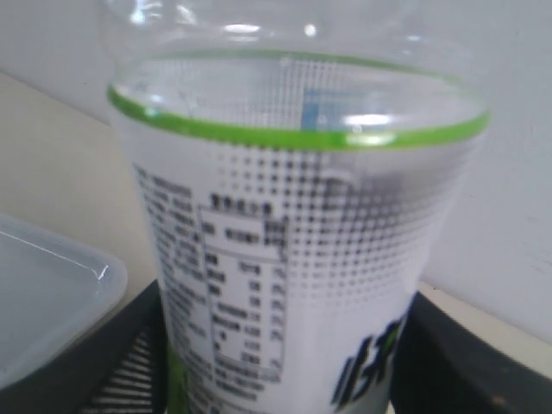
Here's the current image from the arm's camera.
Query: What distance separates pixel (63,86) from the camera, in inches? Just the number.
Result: 19.3
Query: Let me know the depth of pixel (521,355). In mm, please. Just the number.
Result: 230
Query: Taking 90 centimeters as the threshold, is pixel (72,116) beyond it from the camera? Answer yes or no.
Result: no
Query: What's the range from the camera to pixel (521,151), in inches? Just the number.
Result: 8.9
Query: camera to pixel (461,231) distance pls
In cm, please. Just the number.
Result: 26.2
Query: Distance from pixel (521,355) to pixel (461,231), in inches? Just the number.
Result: 2.9
